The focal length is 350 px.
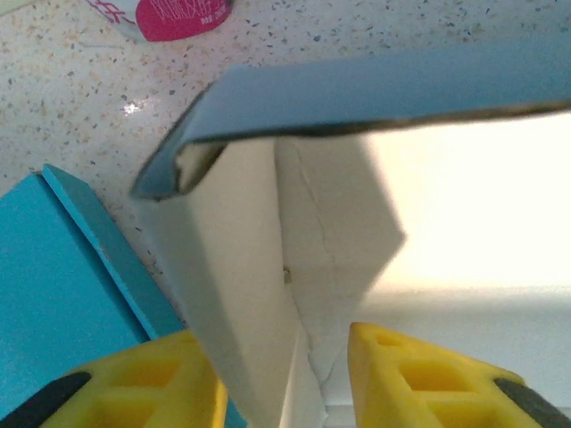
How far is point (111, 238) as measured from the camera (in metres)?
0.143

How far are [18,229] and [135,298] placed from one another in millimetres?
56

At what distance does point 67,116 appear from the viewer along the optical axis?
0.578 feet

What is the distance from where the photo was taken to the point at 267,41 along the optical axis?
0.545ft

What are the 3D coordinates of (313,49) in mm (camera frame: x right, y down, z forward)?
(13, -77, 162)

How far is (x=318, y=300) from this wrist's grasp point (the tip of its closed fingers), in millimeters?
13

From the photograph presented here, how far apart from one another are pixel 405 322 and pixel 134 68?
17.1cm

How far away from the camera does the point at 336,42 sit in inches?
6.32

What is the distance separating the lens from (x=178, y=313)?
0.149m

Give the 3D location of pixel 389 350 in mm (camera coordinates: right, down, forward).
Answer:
(22, 29, 73)

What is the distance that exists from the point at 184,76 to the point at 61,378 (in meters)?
0.145

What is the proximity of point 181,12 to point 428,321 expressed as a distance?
158mm

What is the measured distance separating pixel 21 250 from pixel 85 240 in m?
0.025

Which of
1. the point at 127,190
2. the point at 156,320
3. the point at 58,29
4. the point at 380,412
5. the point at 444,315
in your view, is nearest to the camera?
the point at 380,412

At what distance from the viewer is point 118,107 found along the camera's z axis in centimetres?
17.2

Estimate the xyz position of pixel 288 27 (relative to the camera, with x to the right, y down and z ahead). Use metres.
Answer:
(0.002, -0.090, 0.166)

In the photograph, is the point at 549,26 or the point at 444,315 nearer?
the point at 444,315

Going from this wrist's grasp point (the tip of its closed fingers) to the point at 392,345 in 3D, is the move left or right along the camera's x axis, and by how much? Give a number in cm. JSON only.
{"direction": "right", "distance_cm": 2.2}

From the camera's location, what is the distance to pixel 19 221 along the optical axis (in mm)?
134

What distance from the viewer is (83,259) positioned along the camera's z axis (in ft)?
0.417

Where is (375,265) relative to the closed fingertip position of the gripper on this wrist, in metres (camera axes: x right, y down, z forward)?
(0.024, -0.020, 0.003)

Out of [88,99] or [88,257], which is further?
[88,99]

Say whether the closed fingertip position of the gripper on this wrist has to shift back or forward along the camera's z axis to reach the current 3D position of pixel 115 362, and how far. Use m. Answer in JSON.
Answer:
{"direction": "back", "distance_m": 0.025}

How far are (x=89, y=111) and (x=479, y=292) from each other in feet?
0.614

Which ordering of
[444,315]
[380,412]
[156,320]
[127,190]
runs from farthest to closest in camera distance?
[127,190] → [156,320] → [444,315] → [380,412]

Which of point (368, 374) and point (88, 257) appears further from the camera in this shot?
point (88, 257)

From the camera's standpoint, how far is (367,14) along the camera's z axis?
161mm
